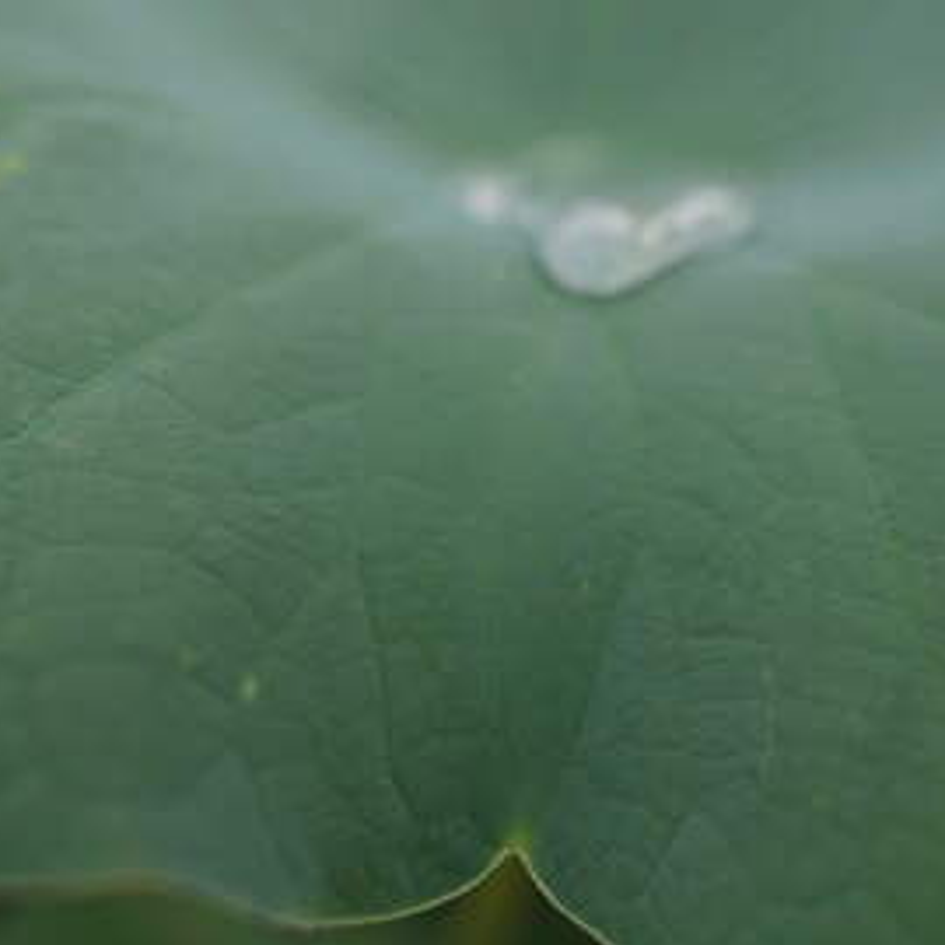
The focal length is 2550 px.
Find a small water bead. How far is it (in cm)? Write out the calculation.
Position in the image: (638, 239)
Edges: (540, 260), (754, 215)
Apparent size = sqrt((754 - 540)^2 + (260 - 215)^2) = 219 px
True size ≈ 2.8 cm
Depth = focal length * true size / apparent size = 2550 * 2.8 / 219 = 32.6 cm
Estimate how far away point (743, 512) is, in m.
0.28
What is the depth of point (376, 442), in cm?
28.6
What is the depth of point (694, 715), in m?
0.27
